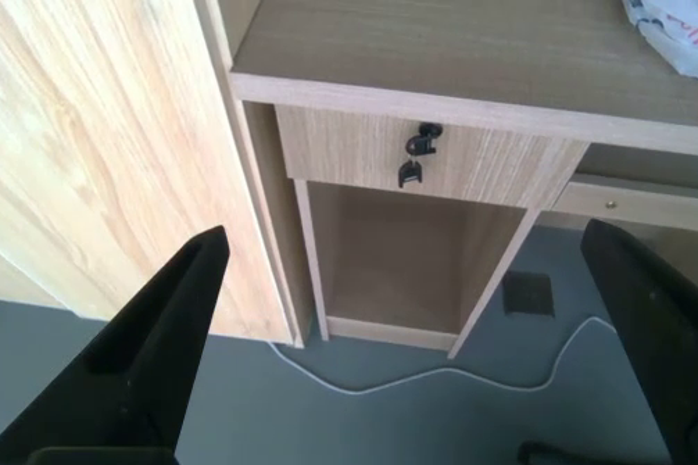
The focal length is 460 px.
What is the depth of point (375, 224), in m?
0.967
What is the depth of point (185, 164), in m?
0.470
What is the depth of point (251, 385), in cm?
91.4
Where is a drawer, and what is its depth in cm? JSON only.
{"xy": [497, 167], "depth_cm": 45.2}
